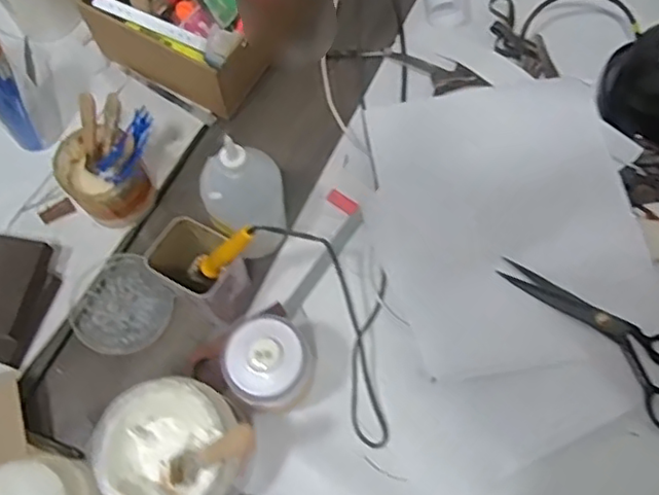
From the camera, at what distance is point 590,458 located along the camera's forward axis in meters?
0.64

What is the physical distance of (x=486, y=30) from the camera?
31.72 inches

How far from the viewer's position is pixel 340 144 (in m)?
0.74

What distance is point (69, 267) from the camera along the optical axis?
0.70 meters

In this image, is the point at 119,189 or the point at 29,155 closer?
the point at 119,189

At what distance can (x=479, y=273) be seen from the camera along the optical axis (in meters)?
0.69

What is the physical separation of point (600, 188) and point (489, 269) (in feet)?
0.52

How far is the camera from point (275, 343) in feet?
1.80

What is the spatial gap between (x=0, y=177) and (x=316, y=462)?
49.8 cm

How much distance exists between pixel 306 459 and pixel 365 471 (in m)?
0.06

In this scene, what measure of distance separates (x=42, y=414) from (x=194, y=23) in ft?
1.50

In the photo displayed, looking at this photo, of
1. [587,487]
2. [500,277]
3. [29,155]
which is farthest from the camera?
[29,155]

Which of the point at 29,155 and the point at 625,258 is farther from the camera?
the point at 29,155

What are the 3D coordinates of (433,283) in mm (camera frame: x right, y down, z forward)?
(114, 38, 687)

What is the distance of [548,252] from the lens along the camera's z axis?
69.9 centimetres

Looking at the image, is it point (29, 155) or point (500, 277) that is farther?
point (29, 155)

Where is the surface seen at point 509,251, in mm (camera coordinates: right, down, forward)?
(202, 4, 702)

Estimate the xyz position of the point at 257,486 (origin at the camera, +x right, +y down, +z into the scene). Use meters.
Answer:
(-0.070, 0.232, 0.631)

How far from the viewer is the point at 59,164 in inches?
26.10

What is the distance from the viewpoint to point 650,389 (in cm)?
64.9

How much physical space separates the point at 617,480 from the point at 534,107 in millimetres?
407

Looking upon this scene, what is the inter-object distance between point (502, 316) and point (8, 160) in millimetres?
611

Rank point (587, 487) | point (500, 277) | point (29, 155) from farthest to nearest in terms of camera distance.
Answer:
point (29, 155), point (500, 277), point (587, 487)
